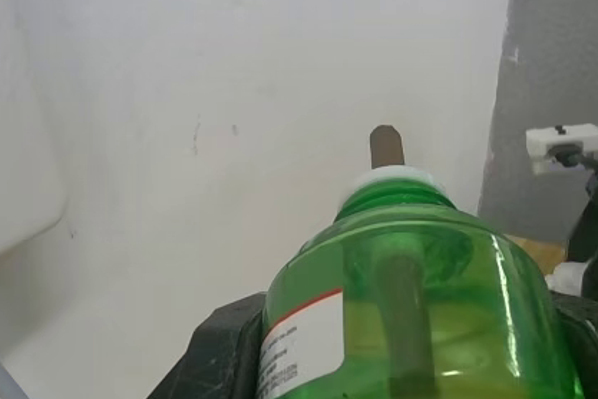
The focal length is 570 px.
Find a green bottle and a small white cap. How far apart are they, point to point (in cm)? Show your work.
Green bottle: at (419, 395), depth: about 6.2 cm
Small white cap: at (390, 172), depth: about 9.8 cm
Offset in the image plane: about 3.0 cm
Depth offset = 9.8 - 6.2 = 3.6 cm
Distance = sqrt(offset in the image plane^2 + depth offset^2) = sqrt(3.0^2 + 3.6^2) = 4.7 cm
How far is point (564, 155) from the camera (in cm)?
37.3
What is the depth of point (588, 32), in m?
0.63
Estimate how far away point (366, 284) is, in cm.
6.9
